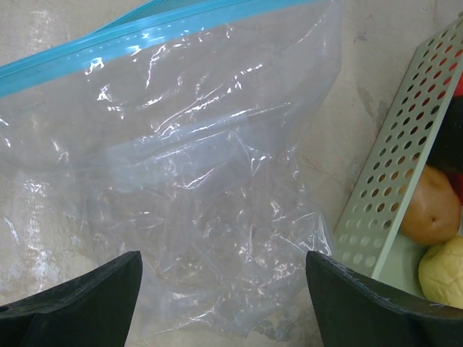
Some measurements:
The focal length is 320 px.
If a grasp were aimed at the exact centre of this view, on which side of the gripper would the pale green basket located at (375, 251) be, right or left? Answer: right
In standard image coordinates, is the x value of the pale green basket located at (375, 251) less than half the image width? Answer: no
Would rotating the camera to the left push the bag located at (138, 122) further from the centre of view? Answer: no
